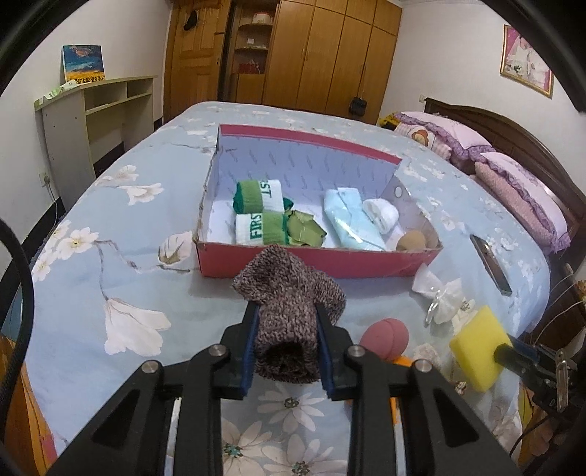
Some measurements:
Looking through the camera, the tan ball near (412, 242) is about 24.6 cm away.
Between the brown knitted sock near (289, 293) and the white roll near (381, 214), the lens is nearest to the brown knitted sock.
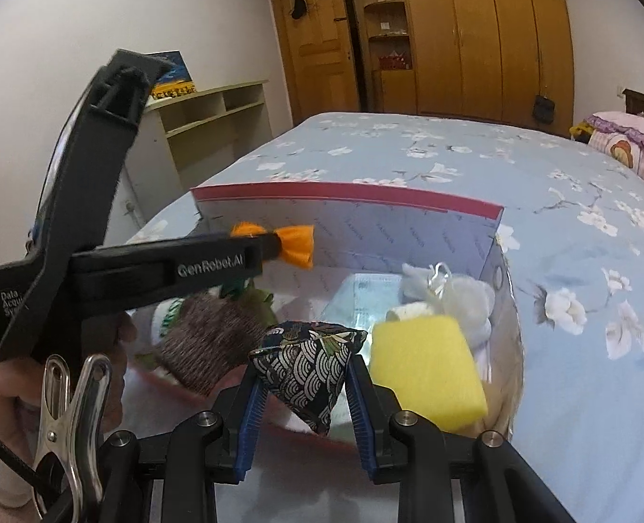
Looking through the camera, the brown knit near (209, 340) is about 17.8 cm away.
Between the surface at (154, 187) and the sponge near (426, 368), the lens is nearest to the sponge near (426, 368).
